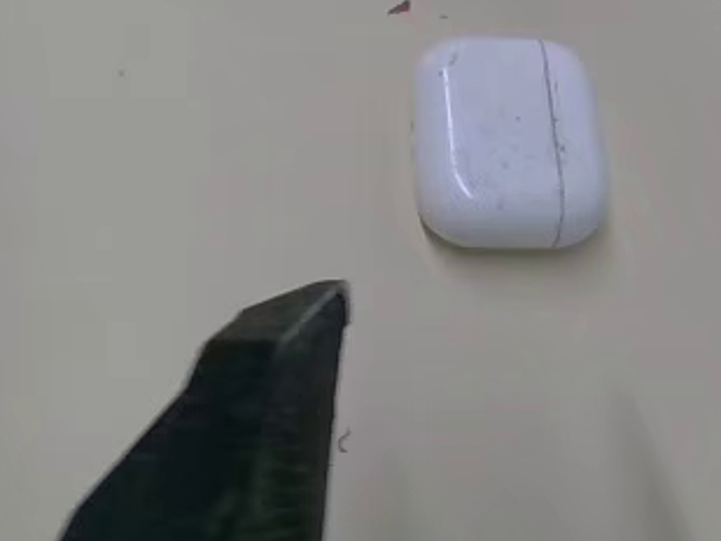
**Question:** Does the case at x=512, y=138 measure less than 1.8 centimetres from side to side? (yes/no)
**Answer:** no

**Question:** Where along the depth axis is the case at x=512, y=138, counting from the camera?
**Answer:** 20.9 centimetres or so.

